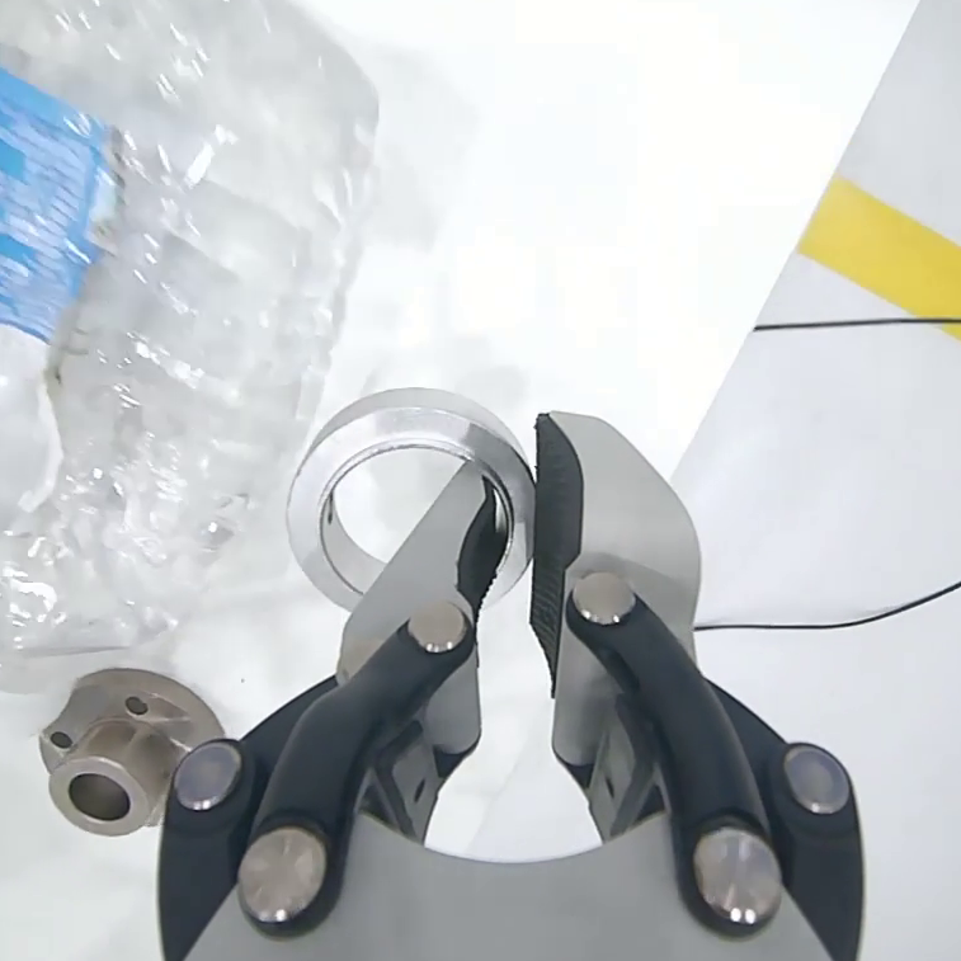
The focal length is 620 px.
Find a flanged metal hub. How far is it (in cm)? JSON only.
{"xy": [118, 757], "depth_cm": 16.4}
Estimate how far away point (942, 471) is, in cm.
80.7
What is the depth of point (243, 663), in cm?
17.9
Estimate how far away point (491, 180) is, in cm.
14.9
